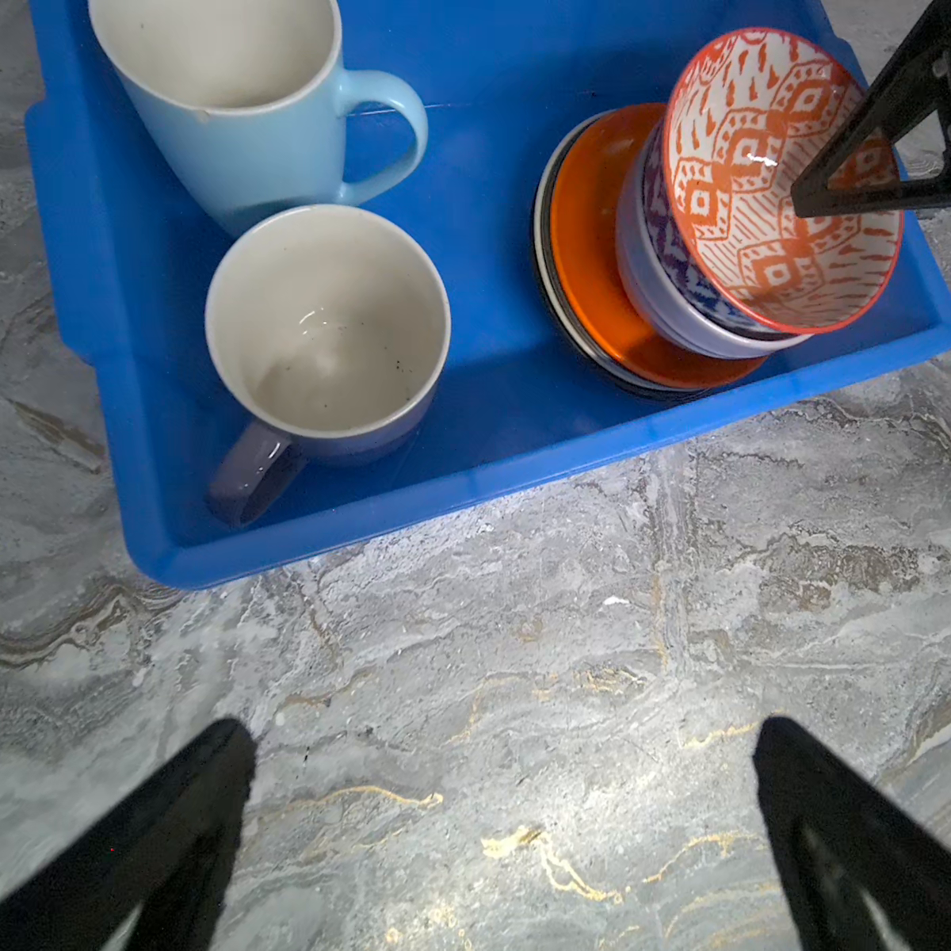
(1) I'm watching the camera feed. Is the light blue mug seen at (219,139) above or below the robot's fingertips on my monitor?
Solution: above
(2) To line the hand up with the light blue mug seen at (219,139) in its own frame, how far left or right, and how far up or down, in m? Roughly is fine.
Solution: left 0.10 m / up 0.09 m
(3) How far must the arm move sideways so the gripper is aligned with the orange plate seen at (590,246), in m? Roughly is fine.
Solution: right 0.05 m
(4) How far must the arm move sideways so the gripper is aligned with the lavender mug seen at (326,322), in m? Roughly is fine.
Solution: left 0.09 m
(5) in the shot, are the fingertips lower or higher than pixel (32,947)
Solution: higher
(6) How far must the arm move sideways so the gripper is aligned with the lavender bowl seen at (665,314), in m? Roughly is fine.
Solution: right 0.08 m
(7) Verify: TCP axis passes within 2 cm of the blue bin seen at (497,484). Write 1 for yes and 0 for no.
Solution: 1
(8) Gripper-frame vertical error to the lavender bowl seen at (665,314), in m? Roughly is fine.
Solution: up 0.03 m
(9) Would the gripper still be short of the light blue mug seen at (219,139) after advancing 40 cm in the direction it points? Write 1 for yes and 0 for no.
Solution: 0
